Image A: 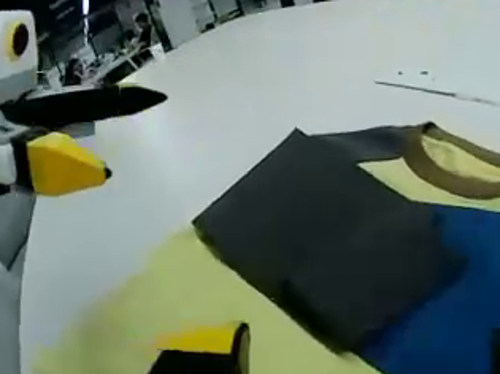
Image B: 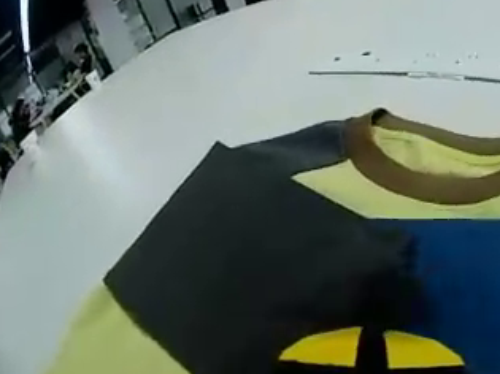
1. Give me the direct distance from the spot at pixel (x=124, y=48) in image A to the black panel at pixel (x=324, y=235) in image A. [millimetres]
About 6339 mm.
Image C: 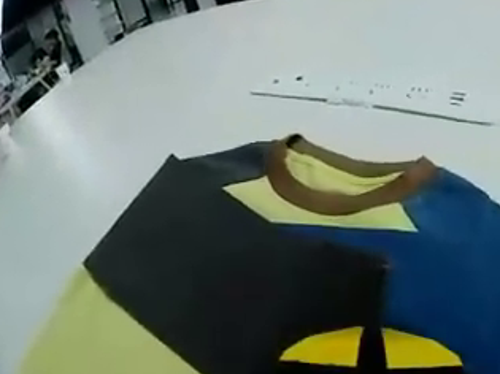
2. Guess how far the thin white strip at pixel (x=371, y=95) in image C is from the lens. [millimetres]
About 320 mm.
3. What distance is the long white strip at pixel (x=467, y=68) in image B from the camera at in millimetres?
About 222 mm.
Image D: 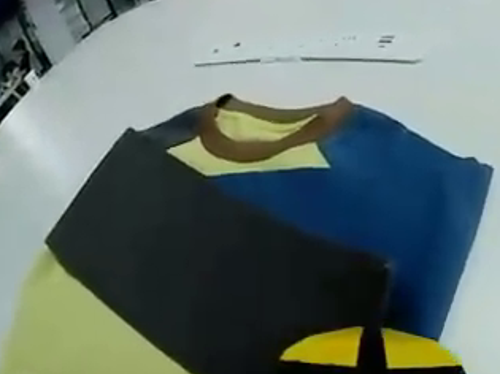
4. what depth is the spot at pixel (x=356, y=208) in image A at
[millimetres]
About 222 mm.
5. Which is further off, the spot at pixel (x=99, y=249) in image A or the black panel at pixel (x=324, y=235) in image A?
The spot at pixel (x=99, y=249) in image A.
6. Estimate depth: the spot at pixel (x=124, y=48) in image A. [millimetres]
About 5505 mm.
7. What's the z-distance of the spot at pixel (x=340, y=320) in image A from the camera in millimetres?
About 161 mm.
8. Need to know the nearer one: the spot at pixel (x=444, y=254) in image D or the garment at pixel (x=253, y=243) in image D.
The spot at pixel (x=444, y=254) in image D.
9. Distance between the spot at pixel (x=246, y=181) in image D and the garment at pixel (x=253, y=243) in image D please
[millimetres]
About 52 mm.
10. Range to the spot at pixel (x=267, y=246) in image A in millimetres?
About 224 mm.
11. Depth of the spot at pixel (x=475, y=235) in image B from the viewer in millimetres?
About 117 mm.
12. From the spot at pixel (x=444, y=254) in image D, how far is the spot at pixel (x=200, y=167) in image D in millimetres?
About 181 mm.
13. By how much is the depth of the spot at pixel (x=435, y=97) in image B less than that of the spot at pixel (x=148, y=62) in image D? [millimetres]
325 mm.
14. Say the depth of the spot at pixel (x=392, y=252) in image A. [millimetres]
About 182 mm.
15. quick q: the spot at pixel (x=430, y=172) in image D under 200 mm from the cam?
Yes.
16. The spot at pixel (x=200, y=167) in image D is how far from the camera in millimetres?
About 254 mm.
